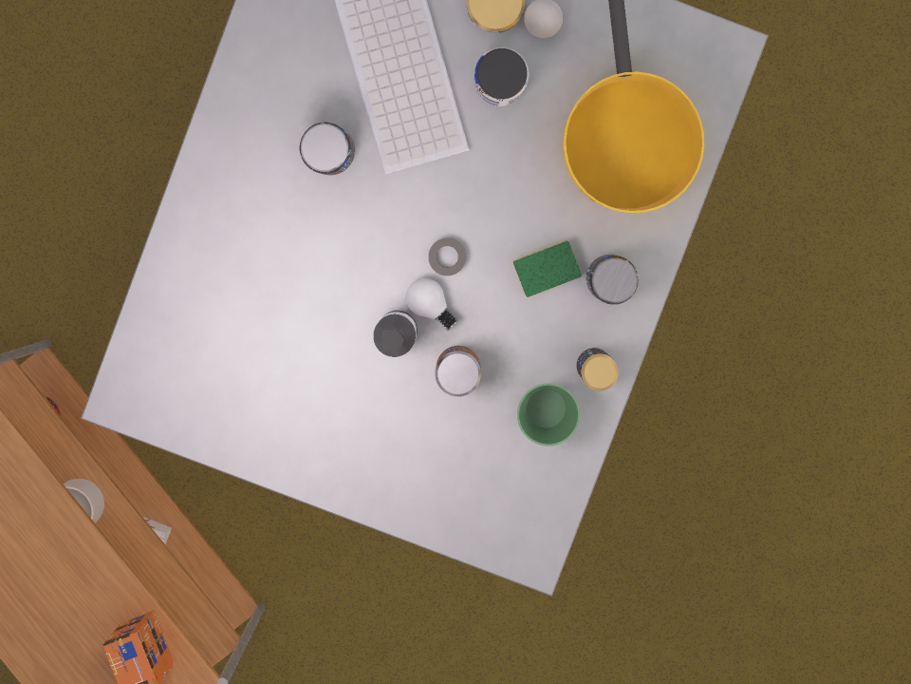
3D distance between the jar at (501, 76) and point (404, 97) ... 0.20 m
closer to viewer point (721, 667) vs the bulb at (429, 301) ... the bulb at (429, 301)
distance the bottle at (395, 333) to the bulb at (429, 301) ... 0.19 m
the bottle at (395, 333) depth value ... 2.80 m
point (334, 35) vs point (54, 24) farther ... point (54, 24)
